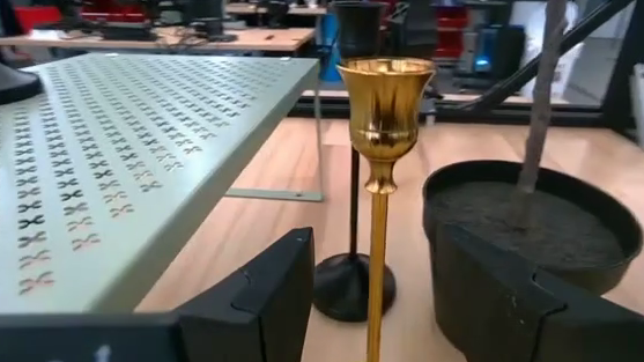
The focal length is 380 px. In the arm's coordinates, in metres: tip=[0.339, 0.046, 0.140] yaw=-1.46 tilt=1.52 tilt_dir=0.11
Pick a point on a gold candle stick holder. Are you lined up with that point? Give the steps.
Gold candle stick holder: pixel (385, 81)
Spot straight below the gripper: (378, 242)
Offset right in the picture ≈ 0.001 m
Offset up in the picture ≈ 0.017 m
Picture right, in the arm's axes = (cos(yaw), sin(yaw)) = (cos(-1.46), sin(-1.46)) = (0.111, -0.994)
Picture up, in the arm's axes = (-sin(yaw), cos(yaw)) = (0.994, 0.111)
Move = offset right × picture right + offset up × picture up = 0.001 × (0.111, -0.994) + 0.017 × (0.994, 0.111) = (0.017, 0.001) m
Target = tip + move = (0.339, 0.046) + (0.017, 0.001) = (0.356, 0.047) m
Length of the move = √(0.017² + 0.001²) = 0.017 m
Lined up (within 0.02 m)? 0.017 < 0.02, so yes
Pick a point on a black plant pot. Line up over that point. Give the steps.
Black plant pot: pixel (597, 278)
Spot straight below the gripper: (378, 242)
Offset right in the picture ≈ 0.110 m
Offset up in the picture ≈ 0.051 m (measured in the arm's xy plane; from this camera angle, the point appears below the landing spot)
Picture right, in the arm's axes = (cos(yaw), sin(yaw)) = (cos(-1.46), sin(-1.46)) = (0.111, -0.994)
Picture up, in the arm's axes = (-sin(yaw), cos(yaw)) = (0.994, 0.111)
Move = offset right × picture right + offset up × picture up = 0.110 × (0.111, -0.994) + 0.051 × (0.994, 0.111) = (0.063, -0.104) m
Target = tip + move = (0.339, 0.046) + (0.063, -0.104) = (0.402, -0.058) m
Length of the move = √(0.063² + (-0.104)²) = 0.122 m
Lined up before the move (within 0.02 m)? 0.122 ≥ 0.02, so no
